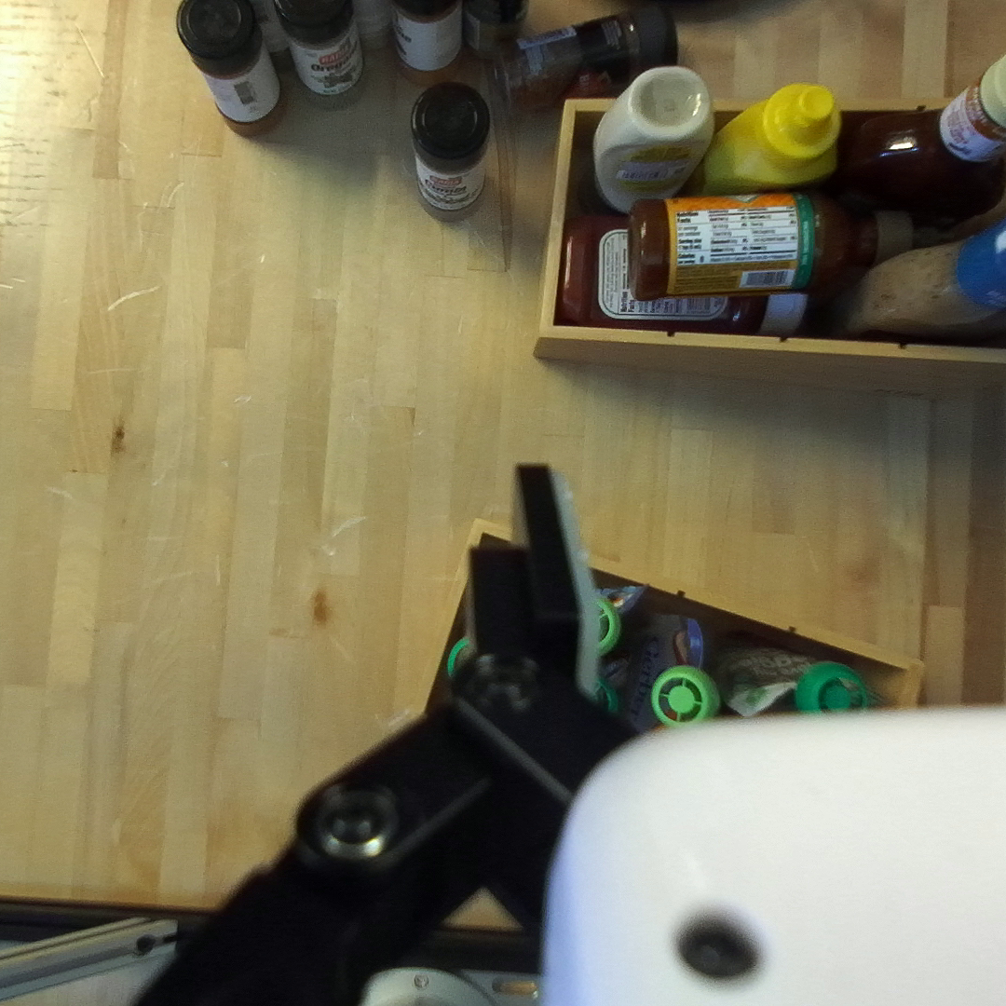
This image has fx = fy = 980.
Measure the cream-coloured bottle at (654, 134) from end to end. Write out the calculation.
Actual size ≈ 9.1 cm
Edge pixels: (605, 201), (698, 75)
Size in pixels = √((698 - 605)² + (201 - 75)²) = 157 px
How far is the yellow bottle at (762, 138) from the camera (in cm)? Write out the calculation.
Actual size ≈ 6.7 cm
Edge pixels: (710, 145), (838, 130)
Size in pixels = √((838 - 710)² + (145 - 130)²) = 129 px
Distance from the camera = focal length · actual size / size in pixels = 980 · 6.7 / 129 = 50.9 cm
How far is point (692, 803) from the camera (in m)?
0.084
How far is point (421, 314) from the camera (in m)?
0.646
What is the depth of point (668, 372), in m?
0.637
